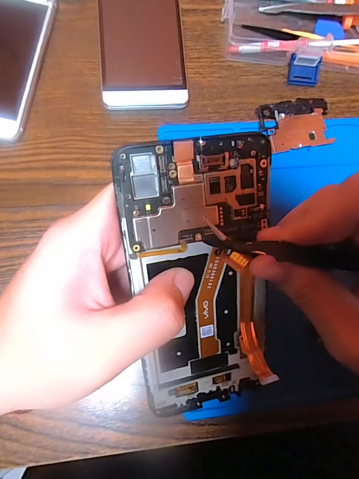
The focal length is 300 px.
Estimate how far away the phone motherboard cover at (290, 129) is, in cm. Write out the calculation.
Edges: (259, 126), (327, 113)
Real size ≈ 6.0 cm
Size in the image = √((327 − 259)² + (126 − 113)²) = 69 px
Distance from the camera = focal length × real size / size in the image = 300 × 6.0 / 69 = 26.1 cm
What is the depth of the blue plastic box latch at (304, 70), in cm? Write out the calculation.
Edges: (306, 55), (301, 86)
Real size ≈ 2.8 cm
Size in the image = √((306 − 301)² + (86 − 55)²) = 31 px
Distance from the camera = focal length × real size / size in the image = 300 × 2.8 / 31 = 27.1 cm
